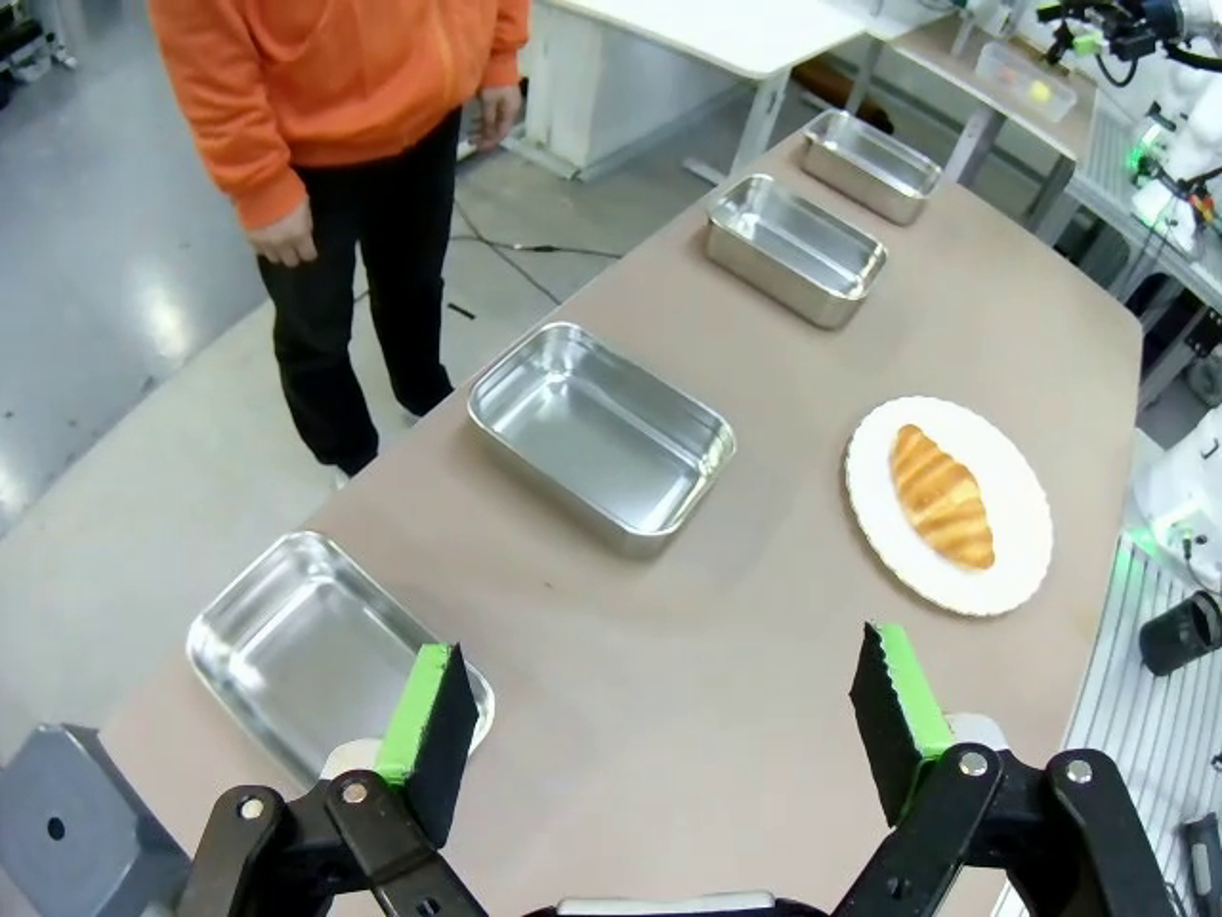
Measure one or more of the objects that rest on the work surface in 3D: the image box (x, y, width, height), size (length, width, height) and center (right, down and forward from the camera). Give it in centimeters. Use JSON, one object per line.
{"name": "rectangular metal tray", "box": [468, 323, 267, 233], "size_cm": [18.3, 13.5, 5.0], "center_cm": [-1.3, -1.5, 53.2]}

